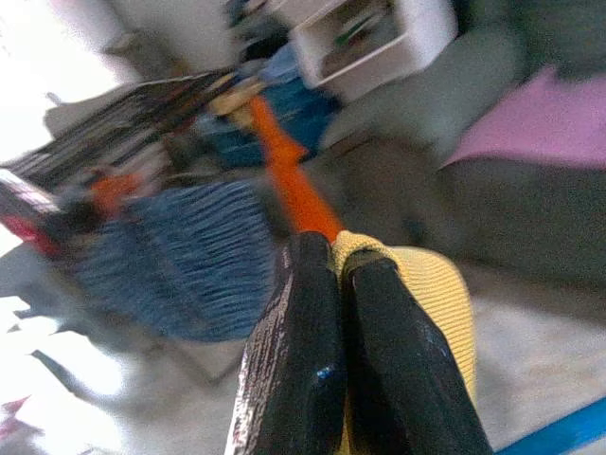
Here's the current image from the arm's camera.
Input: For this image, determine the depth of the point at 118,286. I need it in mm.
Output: 750 mm
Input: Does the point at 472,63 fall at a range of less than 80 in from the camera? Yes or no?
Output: yes
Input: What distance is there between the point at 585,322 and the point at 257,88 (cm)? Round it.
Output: 109 cm
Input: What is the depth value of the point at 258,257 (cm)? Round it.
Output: 77 cm
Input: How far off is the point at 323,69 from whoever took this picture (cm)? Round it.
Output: 112 cm
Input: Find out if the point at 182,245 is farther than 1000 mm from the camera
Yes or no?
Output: no
